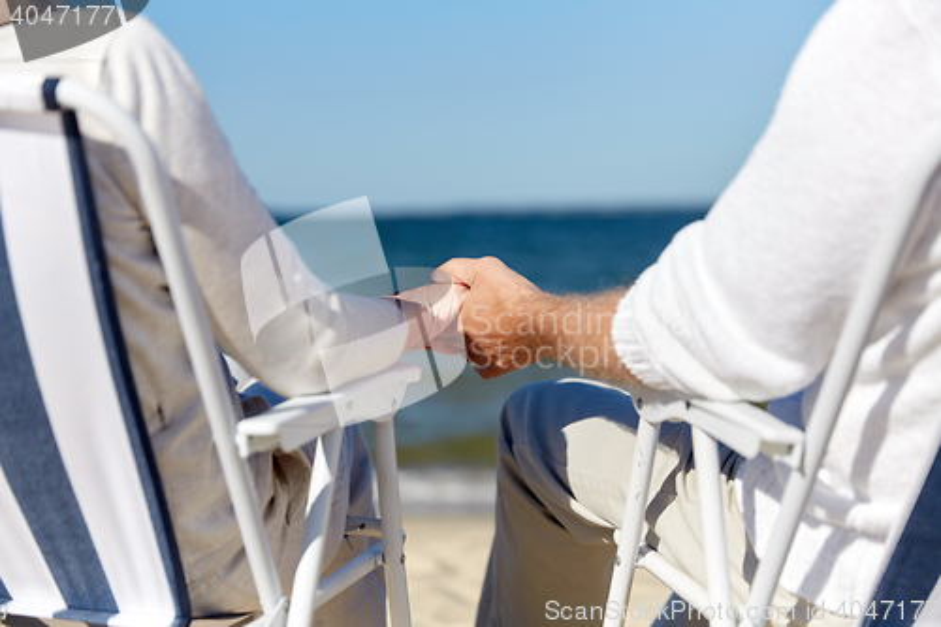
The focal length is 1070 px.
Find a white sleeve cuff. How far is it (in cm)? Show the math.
Location: (635, 345)
Endpoints: (618, 304), (652, 386)
Size in pixels = sqrt((652 - 618)**2 + (386 - 304)**2) = 89 px
Physical size ~ 10.0 cm
Depth = focal length * physical size / size in pixels = 1070 * 10.0 / 89 = 120.2 cm
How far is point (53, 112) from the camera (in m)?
1.033
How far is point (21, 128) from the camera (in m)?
1.047
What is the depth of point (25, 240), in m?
1.071
